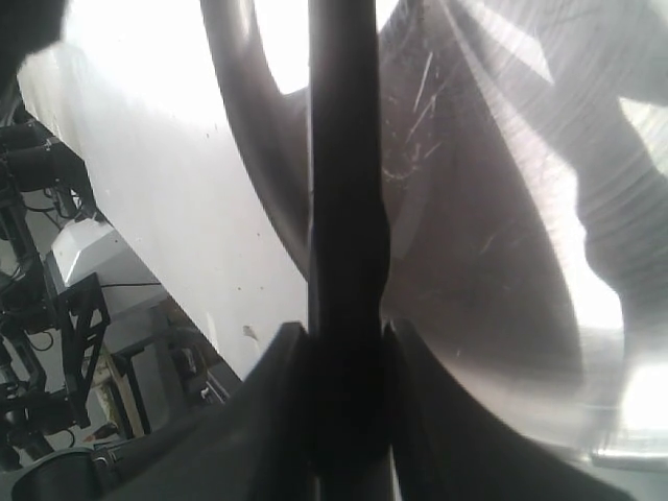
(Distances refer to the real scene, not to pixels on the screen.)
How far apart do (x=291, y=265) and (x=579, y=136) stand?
0.177 metres

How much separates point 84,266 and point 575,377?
153.7 cm

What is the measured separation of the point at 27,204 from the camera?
4.182 feet

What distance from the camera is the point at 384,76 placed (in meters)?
0.164

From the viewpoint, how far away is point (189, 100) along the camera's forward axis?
0.336 meters

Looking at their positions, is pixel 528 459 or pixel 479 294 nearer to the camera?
pixel 528 459

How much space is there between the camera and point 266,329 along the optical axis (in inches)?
13.02

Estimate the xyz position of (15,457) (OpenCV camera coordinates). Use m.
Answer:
(-0.834, 0.602, 1.360)

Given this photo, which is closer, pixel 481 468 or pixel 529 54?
pixel 481 468

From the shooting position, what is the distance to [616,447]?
0.121 metres

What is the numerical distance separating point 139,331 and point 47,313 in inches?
67.66

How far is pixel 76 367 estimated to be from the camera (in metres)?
1.442

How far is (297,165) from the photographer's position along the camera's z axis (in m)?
0.223

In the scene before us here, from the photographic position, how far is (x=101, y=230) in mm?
1556

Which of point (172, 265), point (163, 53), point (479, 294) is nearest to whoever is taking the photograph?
point (479, 294)

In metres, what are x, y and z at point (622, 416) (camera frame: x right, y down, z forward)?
(0.067, 0.043, 0.119)

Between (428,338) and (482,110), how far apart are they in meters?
0.082

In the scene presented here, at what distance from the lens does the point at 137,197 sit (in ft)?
1.928

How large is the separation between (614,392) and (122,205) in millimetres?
667

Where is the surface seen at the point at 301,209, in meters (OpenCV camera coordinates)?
(-0.014, -0.008, 0.227)

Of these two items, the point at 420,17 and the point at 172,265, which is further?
the point at 172,265

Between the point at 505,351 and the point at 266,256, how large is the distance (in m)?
0.172

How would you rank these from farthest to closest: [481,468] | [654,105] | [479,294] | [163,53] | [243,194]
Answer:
[163,53]
[243,194]
[479,294]
[654,105]
[481,468]
